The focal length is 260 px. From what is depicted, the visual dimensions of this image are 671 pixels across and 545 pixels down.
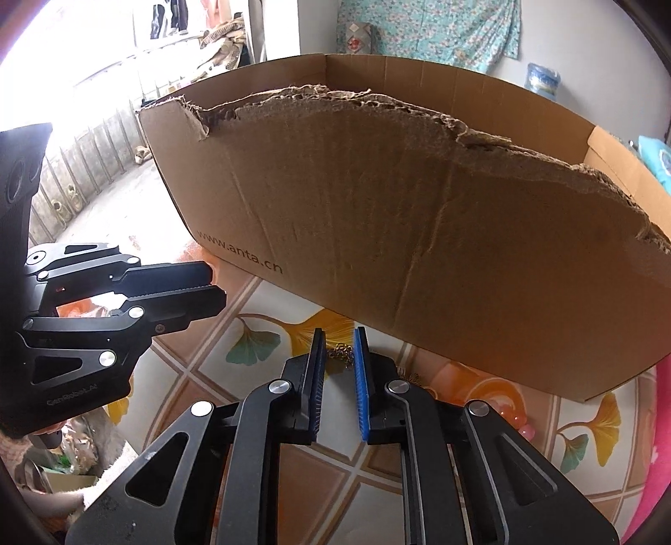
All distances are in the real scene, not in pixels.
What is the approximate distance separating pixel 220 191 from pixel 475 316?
0.128 m

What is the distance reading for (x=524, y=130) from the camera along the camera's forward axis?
0.547 feet

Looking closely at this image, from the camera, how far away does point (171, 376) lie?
11.7cm

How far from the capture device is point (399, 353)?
128 mm

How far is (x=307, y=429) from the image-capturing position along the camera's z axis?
0.068 m

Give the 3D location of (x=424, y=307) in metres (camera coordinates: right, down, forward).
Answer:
(0.034, 0.013, 0.103)

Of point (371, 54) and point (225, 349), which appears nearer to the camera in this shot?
point (225, 349)

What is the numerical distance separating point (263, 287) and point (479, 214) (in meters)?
0.130

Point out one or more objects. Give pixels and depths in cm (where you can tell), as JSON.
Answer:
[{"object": "box", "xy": [420, 252], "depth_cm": 8.2}, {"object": "small chain", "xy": [339, 351]}, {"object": "bead bracelet", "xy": [518, 419]}]

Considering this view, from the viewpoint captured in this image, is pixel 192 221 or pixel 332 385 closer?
pixel 332 385

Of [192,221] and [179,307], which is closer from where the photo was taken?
[179,307]

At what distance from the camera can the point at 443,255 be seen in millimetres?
78

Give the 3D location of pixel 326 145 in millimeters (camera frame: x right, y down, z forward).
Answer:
(-5, -38, 68)

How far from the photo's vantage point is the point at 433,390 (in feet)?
0.370

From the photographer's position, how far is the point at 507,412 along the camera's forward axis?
0.101 metres

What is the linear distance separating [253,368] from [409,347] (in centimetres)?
8.3

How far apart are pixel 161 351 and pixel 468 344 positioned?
173 millimetres

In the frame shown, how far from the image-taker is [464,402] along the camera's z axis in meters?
0.108
